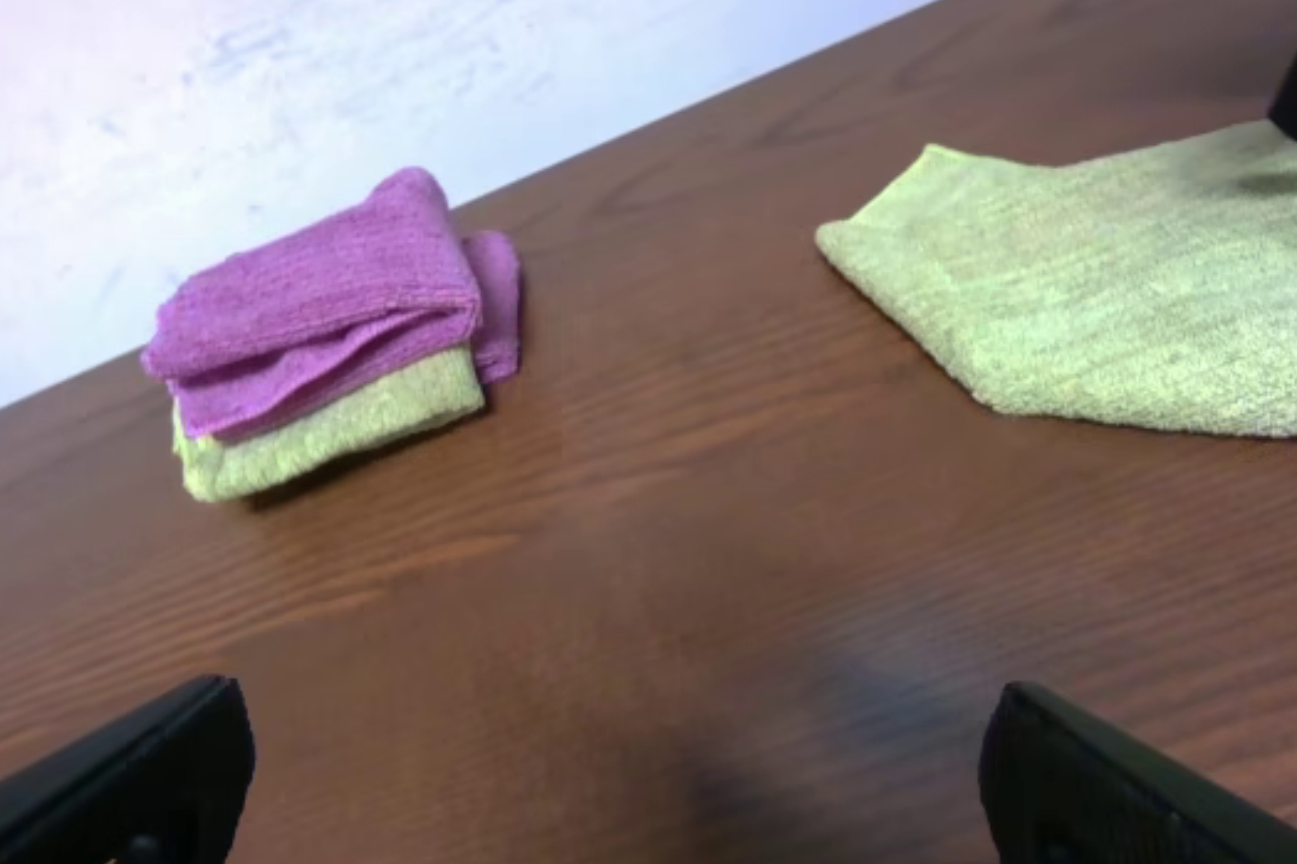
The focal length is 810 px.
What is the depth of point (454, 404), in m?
0.381
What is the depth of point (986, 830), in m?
0.201
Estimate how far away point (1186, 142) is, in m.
0.357
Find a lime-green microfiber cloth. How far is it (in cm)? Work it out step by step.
Location: (429, 394)
Opposite edges: (178, 457), (481, 393)
Span in pixels = √((481 - 178)² + (457 - 393)²) = 310 px
Actual span ≈ 14.3 cm
Depth = focal length × actual span / span in pixels = 810 × 14.3 / 310 = 37.4 cm
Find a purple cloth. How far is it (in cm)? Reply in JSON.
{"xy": [330, 308], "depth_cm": 35.5}
